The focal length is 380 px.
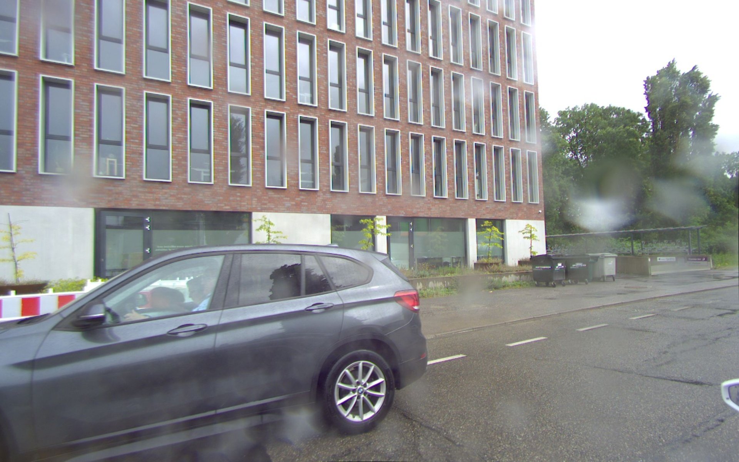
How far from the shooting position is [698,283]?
48.0 feet

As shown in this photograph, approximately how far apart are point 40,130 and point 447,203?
625 inches

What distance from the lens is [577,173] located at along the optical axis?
55.3 m

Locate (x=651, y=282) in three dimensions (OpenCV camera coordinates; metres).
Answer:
(11.54, 1.94, 15.69)

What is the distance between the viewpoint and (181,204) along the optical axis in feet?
43.6

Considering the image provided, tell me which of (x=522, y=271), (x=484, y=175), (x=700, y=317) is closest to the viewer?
(x=700, y=317)

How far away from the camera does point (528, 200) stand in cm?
2172

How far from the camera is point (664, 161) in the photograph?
54715mm

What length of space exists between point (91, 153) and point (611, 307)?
15.8 meters

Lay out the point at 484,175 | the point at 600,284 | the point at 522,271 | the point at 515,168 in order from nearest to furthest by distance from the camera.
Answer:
1. the point at 600,284
2. the point at 522,271
3. the point at 484,175
4. the point at 515,168

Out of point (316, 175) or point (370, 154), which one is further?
point (370, 154)

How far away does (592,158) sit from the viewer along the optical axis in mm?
56442

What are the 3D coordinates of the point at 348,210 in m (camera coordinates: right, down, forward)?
(-1.01, -0.96, 16.38)

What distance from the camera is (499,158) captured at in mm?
20991

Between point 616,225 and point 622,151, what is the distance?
11246 millimetres

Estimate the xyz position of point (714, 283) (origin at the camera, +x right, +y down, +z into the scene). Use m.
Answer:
(13.41, 1.87, 14.83)

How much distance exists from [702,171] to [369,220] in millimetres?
60731

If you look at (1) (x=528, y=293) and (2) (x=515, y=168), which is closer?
(1) (x=528, y=293)

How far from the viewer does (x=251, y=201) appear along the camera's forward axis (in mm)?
14416

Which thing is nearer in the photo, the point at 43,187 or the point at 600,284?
the point at 43,187

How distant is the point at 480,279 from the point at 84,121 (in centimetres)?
1484

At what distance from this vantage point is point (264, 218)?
48.1 feet

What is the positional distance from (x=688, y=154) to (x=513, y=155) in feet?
158
